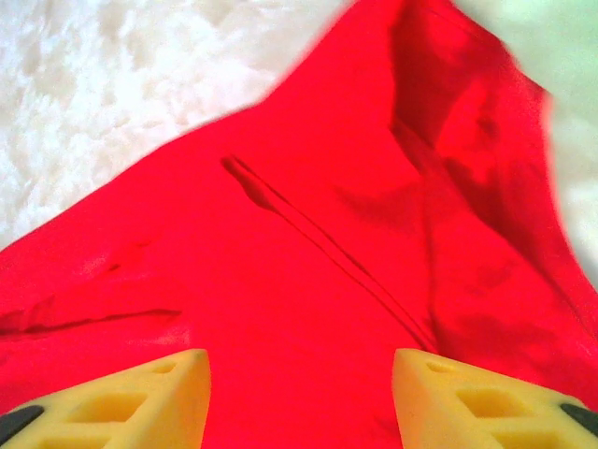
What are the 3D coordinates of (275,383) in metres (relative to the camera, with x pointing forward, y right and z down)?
(0.222, -0.015, 0.093)

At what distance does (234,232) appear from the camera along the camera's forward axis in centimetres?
23.7

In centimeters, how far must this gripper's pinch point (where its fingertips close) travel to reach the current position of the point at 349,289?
11.5

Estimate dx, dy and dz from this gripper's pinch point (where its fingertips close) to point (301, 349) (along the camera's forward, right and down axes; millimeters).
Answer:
(123, 1, 36)

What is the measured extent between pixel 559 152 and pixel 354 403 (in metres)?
0.16

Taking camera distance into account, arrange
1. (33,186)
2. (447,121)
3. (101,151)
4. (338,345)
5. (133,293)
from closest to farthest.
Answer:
(447,121)
(338,345)
(133,293)
(101,151)
(33,186)

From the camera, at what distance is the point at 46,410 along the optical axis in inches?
2.45

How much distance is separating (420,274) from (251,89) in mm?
166

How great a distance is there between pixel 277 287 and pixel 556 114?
170 millimetres

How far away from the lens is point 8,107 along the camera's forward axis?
1.342 ft

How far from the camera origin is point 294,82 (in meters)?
0.22

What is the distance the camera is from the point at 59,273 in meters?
0.32

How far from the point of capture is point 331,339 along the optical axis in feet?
0.68

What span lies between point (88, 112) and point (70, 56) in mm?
71

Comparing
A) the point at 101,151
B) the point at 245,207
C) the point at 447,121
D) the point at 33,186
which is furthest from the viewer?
the point at 33,186

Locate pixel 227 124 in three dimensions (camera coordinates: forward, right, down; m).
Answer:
(0.253, -0.049, -0.071)

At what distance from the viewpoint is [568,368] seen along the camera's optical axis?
0.15 metres

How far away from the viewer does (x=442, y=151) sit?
0.610 ft

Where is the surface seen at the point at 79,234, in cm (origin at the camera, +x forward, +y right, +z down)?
(31.0, -18.6, 0.5)

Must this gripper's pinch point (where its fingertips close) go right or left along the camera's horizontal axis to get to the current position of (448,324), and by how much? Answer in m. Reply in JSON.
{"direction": "right", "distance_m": 0.073}

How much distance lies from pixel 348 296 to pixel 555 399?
14.1 centimetres

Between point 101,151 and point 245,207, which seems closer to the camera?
point 245,207

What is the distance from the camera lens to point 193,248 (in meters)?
0.25

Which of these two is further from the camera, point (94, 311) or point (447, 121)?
point (94, 311)

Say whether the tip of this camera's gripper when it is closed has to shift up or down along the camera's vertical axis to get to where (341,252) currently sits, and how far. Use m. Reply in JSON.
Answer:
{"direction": "up", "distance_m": 0.022}

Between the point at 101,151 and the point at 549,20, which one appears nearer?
the point at 549,20

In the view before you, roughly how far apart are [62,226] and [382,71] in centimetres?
29.9
